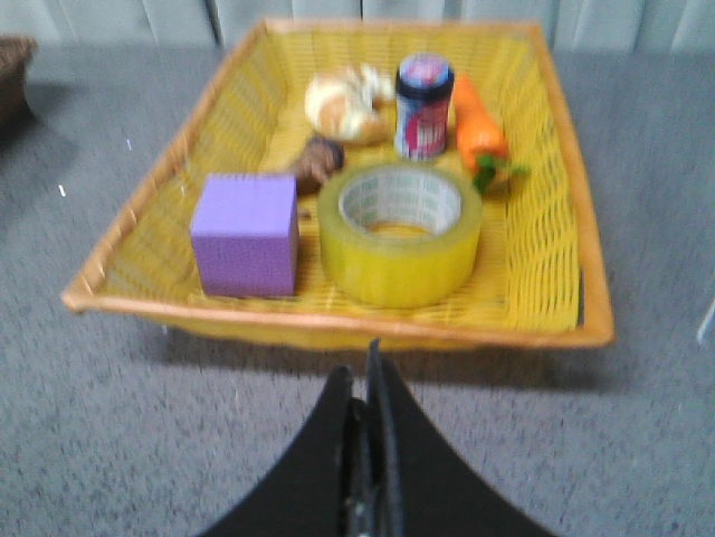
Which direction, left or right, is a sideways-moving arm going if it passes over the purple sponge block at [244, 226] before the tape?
right
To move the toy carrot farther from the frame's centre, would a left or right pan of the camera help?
left
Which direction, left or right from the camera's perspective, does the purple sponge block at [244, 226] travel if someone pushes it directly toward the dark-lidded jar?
right
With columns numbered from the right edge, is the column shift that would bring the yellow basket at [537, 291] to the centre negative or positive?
positive
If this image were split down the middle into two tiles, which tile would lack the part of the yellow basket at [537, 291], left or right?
left
